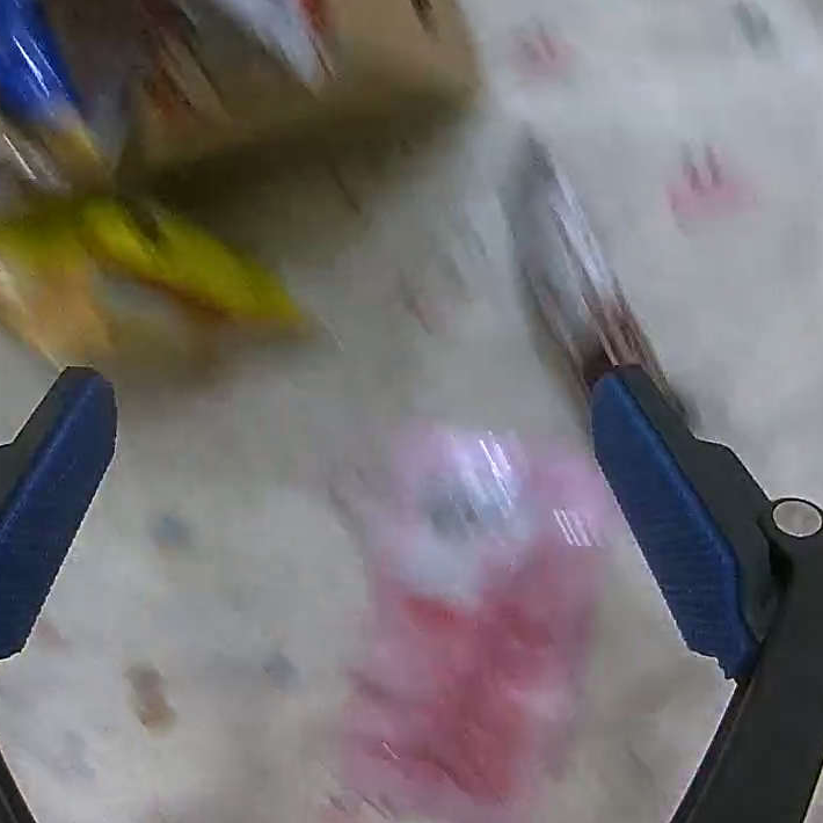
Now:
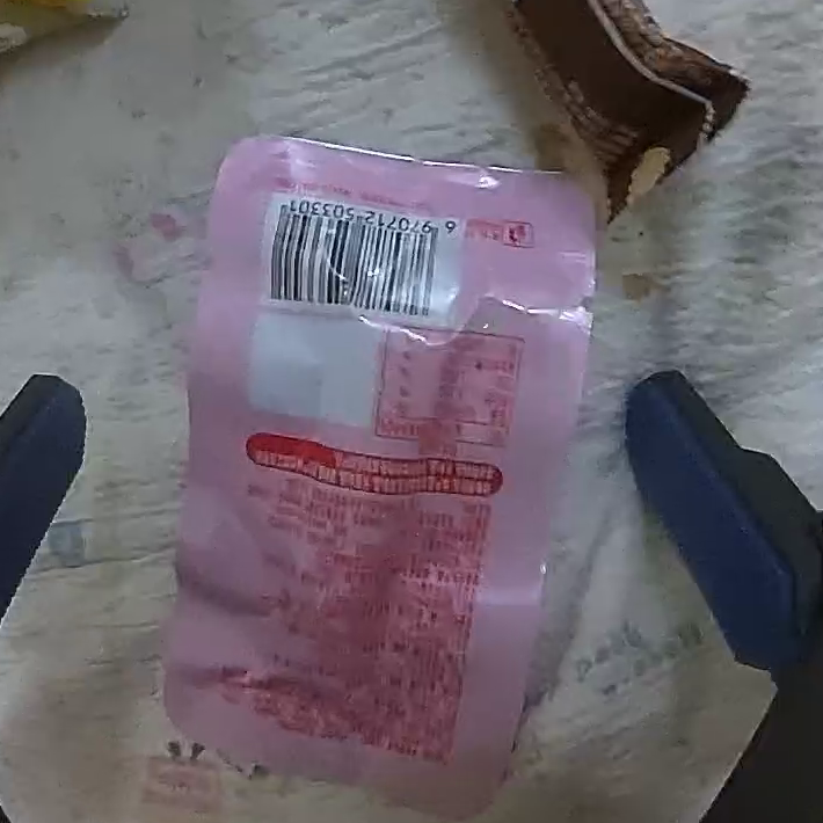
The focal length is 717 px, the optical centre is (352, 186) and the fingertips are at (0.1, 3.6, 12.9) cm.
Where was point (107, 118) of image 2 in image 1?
[318, 401]
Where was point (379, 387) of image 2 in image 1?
[483, 574]
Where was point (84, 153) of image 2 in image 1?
[302, 422]
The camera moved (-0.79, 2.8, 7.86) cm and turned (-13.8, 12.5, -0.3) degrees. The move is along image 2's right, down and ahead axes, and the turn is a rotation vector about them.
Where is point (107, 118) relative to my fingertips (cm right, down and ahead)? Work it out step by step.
In image 1: (318, 401)
Lens distortion: too large to triangulate
Estimated depth ≈ 13.8 cm
Right of the camera ≈ -4.9 cm
Down from the camera ≈ -1.4 cm
From the fingertips = (right, down, depth) - fingertips = (-4.9, -1.4, 13.8) - (0.1, 3.6, 12.9) = (-5.0, -5.0, 0.9) cm
Is that point where the fingertips would close? no
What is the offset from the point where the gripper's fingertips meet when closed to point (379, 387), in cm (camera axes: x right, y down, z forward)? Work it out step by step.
In image 1: (483, 574)
Lens distortion: too large to triangulate
Estimated depth ≈ 9.6 cm
Right of the camera = (x - centre x) * depth / focal length = (379 - 352) * 9.6 / 717 = 0.4 cm
Down from the camera = (y - centre y) * depth / focal length = (387 - 186) * 9.6 / 717 = 2.7 cm
From the fingertips = (right, down, depth) - fingertips = (0.4, 2.7, 9.6) - (0.1, 3.6, 12.9) = (0.3, -0.9, -3.3) cm
Is that point where the fingertips would close? maybe
